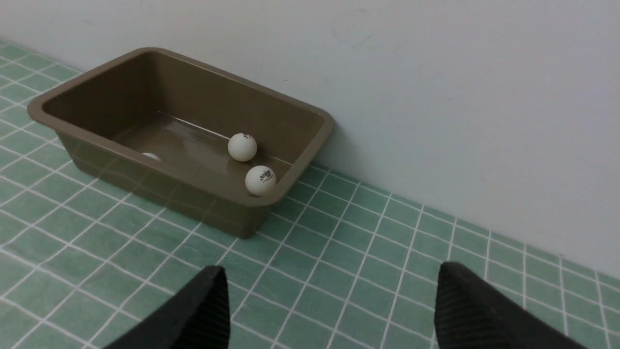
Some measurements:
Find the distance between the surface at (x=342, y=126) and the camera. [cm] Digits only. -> 60.8
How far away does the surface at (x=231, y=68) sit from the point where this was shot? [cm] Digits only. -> 62.0
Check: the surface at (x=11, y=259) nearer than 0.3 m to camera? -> No
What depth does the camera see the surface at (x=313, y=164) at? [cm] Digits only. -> 65.8
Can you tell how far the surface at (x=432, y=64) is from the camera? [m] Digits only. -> 0.512
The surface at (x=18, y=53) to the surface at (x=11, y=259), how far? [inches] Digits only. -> 18.9
